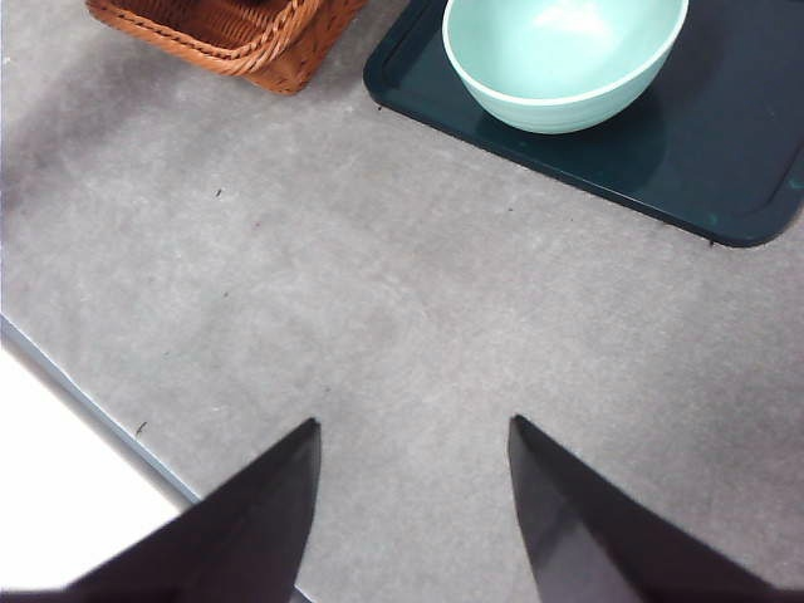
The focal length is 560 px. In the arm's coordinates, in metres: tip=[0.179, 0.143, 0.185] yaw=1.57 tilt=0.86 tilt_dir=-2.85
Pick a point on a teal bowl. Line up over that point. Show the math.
Teal bowl: pixel (550, 65)
Where the gripper would land: (522, 507)
Gap right in the picture ~ 0.038 m
Gap up in the picture ~ 0.248 m
Picture right, in the arm's axes = (cos(yaw), sin(yaw)) = (cos(1.57), sin(1.57)) = (0.001, 1.000)
Picture up, in the arm's axes = (-sin(yaw), cos(yaw)) = (-1.000, 0.001)
Move = gap right * picture right + gap up * picture up = 0.038 * (0.001, 1.000) + 0.248 * (-1.000, 0.001) = (-0.248, 0.038) m
Goal = tip + move = (0.179, 0.143) + (-0.248, 0.038) = (-0.069, 0.181) m
Length of the move = sqrt((-0.248)**2 + 0.038**2) = 0.251 m
Lined up already (within 0.02 m)? 0.251 >= 0.02, so no
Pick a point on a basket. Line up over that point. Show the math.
Basket: pixel (271, 43)
Where the gripper would land: (522, 507)
Gap right in the picture ~ -0.116 m
Gap up in the picture ~ 0.252 m
Picture right, in the arm's axes = (cos(yaw), sin(yaw)) = (cos(1.57), sin(1.57)) = (0.001, 1.000)
Picture up, in the arm's axes = (-sin(yaw), cos(yaw)) = (-1.000, 0.001)
Move = gap right * picture right + gap up * picture up = -0.116 * (0.001, 1.000) + 0.252 * (-1.000, 0.001) = (-0.252, -0.116) m
Goal = tip + move = (0.179, 0.143) + (-0.252, -0.116) = (-0.073, 0.027) m
Length of the move = sqrt((-0.252)**2 + (-0.116)**2) = 0.277 m
Lined up already (within 0.02 m)? 0.277 >= 0.02, so no
